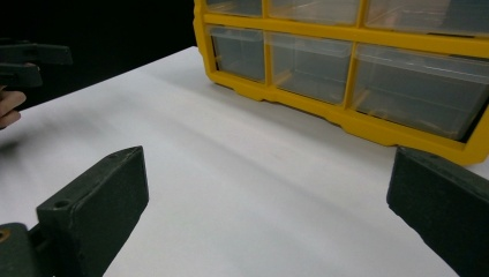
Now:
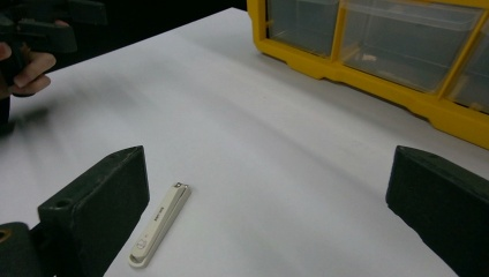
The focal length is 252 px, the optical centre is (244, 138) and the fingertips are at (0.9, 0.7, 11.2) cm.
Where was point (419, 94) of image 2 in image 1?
[331, 106]
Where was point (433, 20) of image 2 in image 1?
[325, 50]
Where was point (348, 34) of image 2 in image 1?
[279, 63]
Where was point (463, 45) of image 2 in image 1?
[349, 67]
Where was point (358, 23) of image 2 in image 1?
[286, 55]
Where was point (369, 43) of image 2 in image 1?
[299, 69]
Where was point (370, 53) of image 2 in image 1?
[300, 77]
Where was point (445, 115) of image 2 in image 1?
[351, 121]
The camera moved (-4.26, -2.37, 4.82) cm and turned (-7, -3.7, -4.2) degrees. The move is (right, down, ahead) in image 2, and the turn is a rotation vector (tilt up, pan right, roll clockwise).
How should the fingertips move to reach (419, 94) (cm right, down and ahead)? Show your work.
In image 1: (331, 106)
Lens distortion: small
With the camera's turn undone = (331, 106) rotated by (7, 3.7, 4.2) degrees = (355, 80)
Shift in x = 355 - 419 = -64 px
Pixels from centre = 355 - 244 = 111 px
Depth = (focal length × move right - pixels from centre × move ahead) / shift = (252 × (-4.26) - 111 × 4.82) / (-64) = (-1073.52 - 535.02) / (-64) = -1608.54 / (-64) = 25.1 cm
Right of the camera ≈ 17.7 cm
Down from the camera ≈ -4.4 cm
From the fingertips = (right, down, depth) - fingertips = (17.7, -4.4, 25.1) - (0.9, 0.7, 11.2) = (16.8, -5.1, 13.9) cm
If I closed now, would that point be between the fingertips? no
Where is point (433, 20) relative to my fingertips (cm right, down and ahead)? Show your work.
In image 1: (325, 50)
Lens distortion: small
With the camera's turn undone = (325, 50) rotated by (7, 3.7, 4.2) degrees = (356, 18)
Shift in x = 356 - 433 = -77 px
Pixels from centre = 356 - 244 = 112 px
Depth = (focal length × move right - pixels from centre × move ahead) / shift = (252 × (-4.26) - 112 × 4.82) / (-77) = (-1073.52 - 539.84) / (-77) = -1613.36 / (-77) = 21.0 cm
Right of the camera ≈ 16.0 cm
Down from the camera ≈ -9.9 cm
From the fingertips = (right, down, depth) - fingertips = (16.0, -9.9, 21.0) - (0.9, 0.7, 11.2) = (15.1, -10.6, 9.8) cm
If I closed now, would that point be between the fingertips? no
